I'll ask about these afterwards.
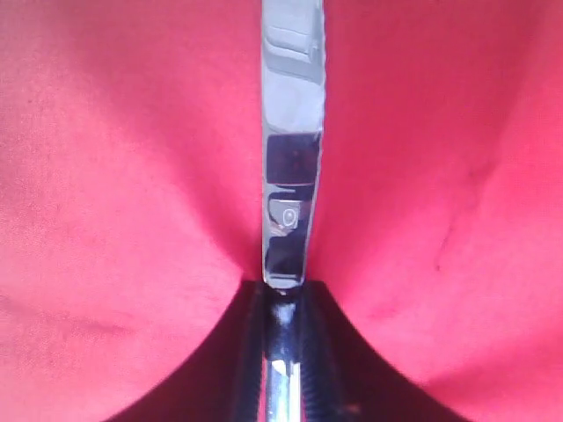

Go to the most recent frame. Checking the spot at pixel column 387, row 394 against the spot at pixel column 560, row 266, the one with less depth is the spot at pixel column 387, row 394.
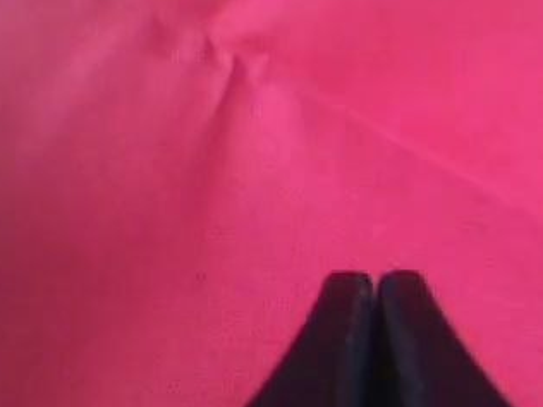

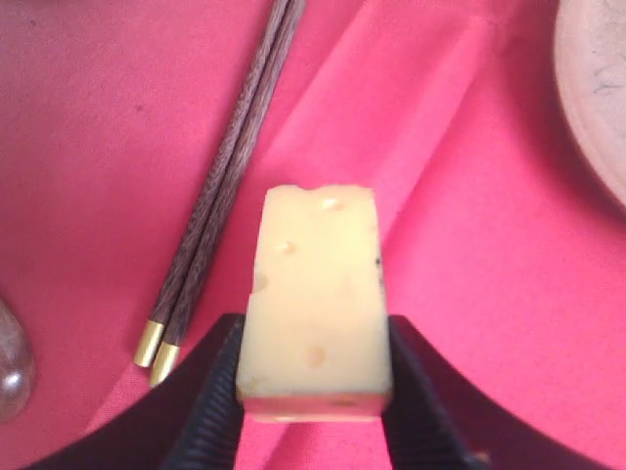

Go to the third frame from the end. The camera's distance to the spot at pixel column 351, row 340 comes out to 86 mm.
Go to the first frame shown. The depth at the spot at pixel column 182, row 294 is 118 mm.
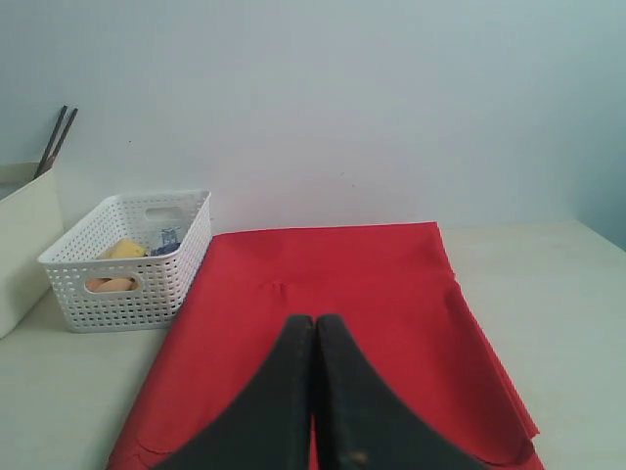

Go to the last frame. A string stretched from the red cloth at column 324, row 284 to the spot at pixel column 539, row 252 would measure 296 mm.
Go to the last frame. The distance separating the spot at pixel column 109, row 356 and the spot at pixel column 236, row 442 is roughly 471 mm.
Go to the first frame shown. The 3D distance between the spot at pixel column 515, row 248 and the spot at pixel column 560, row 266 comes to 12 mm.
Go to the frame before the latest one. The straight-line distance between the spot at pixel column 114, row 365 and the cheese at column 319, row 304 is 97 mm.
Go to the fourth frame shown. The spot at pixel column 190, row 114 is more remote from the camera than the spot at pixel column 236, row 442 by 567 mm.
